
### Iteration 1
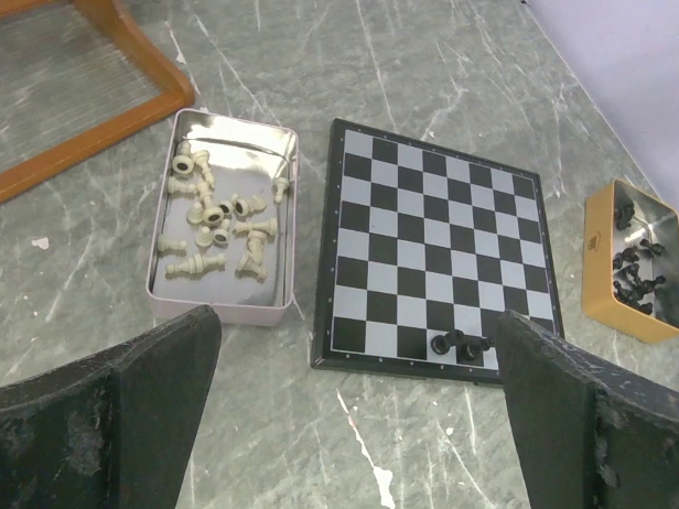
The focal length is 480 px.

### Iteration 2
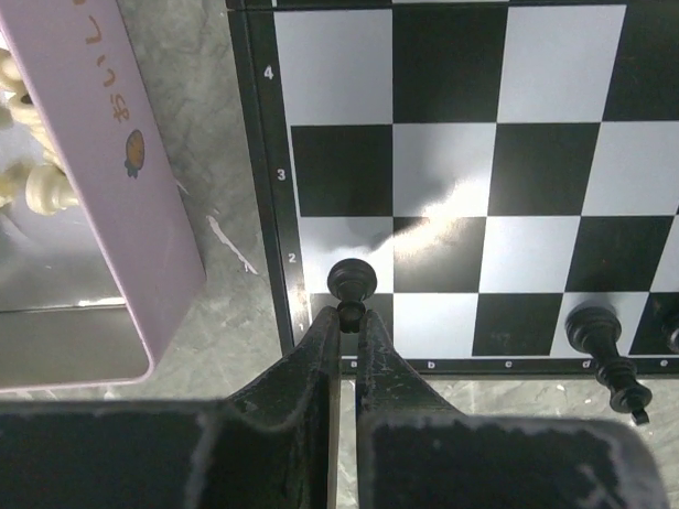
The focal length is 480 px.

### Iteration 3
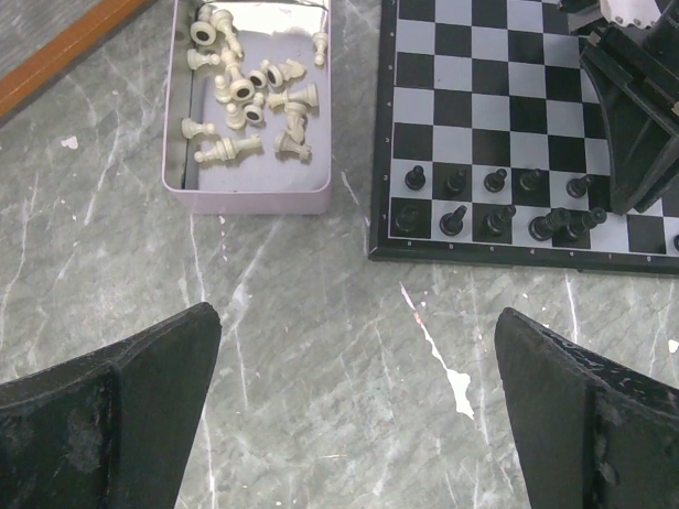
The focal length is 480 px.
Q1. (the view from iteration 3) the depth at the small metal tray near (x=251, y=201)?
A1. I'd say 34.7 cm.

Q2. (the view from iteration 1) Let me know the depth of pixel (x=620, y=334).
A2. Roughly 55.8 cm from the viewpoint.


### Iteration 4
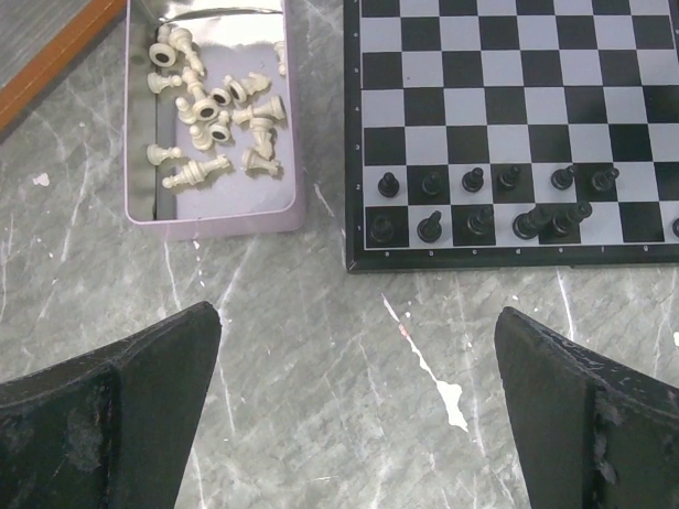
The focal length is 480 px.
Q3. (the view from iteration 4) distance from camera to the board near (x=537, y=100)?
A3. Roughly 35.9 cm.


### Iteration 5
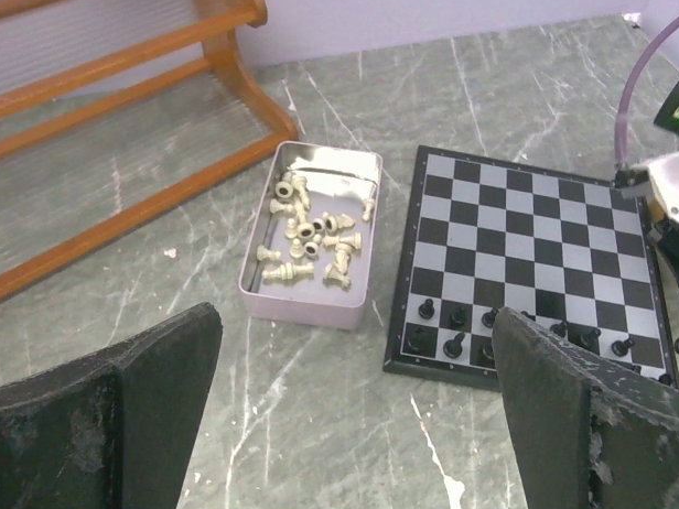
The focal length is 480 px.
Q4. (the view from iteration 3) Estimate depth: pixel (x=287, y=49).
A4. Close to 40.7 cm.

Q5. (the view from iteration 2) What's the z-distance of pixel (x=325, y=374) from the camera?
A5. About 9.2 cm from the camera.

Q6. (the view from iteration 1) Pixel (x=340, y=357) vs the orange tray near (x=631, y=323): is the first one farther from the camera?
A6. No

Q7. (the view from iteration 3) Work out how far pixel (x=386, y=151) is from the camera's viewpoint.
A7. It's 37.2 cm away.

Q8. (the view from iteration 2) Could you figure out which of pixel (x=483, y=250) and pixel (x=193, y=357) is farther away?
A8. Pixel (x=193, y=357), by depth.

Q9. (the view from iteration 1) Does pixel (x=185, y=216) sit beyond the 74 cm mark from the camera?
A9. No

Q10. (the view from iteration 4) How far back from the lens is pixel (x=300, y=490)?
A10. Its depth is about 33.0 cm.

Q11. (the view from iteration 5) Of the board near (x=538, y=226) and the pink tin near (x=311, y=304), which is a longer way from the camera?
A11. It's the board.

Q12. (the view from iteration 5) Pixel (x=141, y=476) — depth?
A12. I'd estimate 10.2 cm.

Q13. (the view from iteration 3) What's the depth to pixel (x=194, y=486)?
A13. Estimated at 33.3 cm.

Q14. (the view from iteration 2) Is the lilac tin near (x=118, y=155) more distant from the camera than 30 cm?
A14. No

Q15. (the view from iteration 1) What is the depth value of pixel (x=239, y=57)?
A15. The camera is 56.4 cm from pixel (x=239, y=57).

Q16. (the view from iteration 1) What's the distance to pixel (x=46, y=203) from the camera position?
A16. About 43.2 cm.

